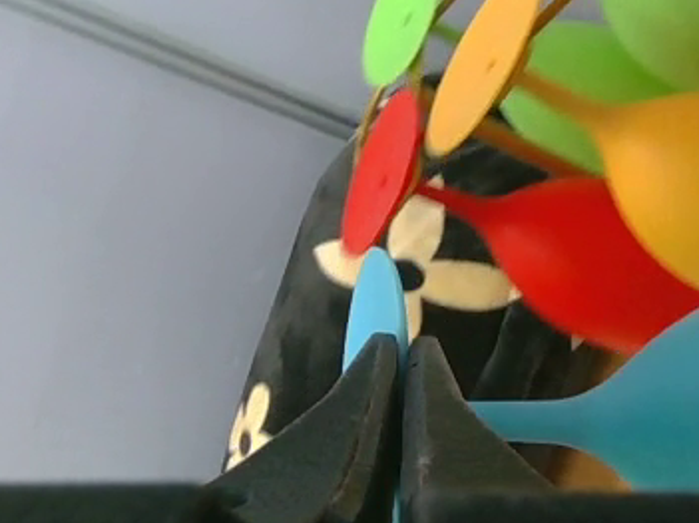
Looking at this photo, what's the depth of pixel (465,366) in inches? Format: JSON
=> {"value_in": 23.0}
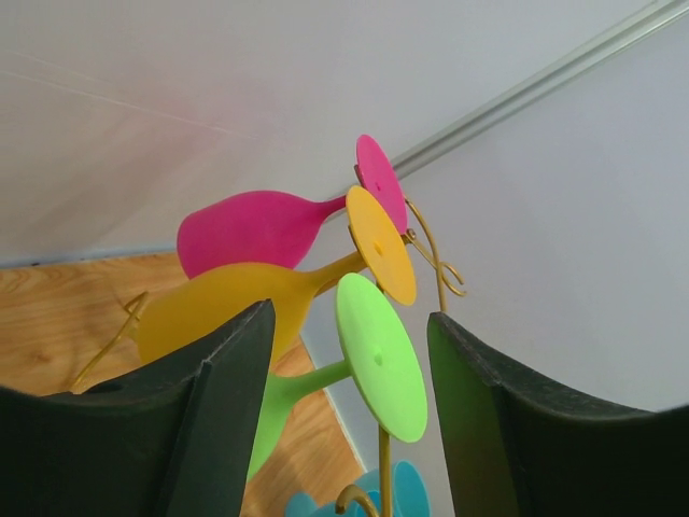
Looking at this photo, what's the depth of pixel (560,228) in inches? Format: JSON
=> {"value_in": 24.6}
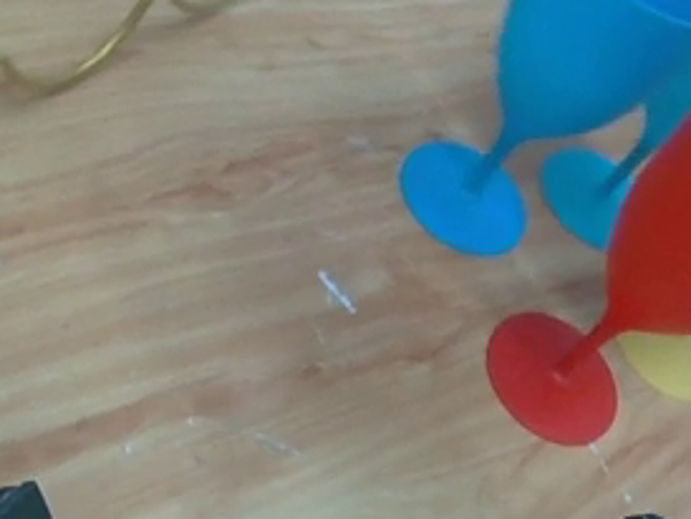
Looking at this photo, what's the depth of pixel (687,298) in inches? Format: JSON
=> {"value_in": 15.4}
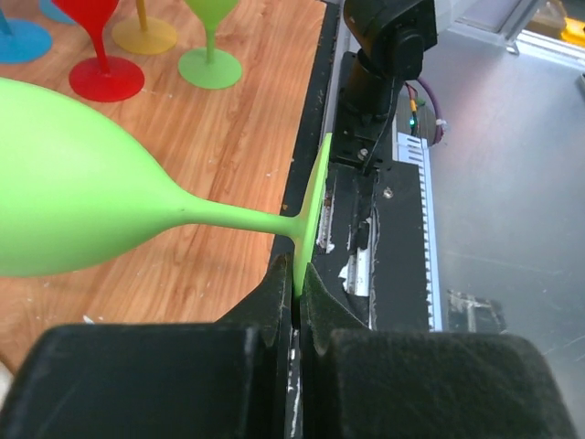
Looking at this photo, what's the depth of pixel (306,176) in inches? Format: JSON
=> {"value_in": 14.8}
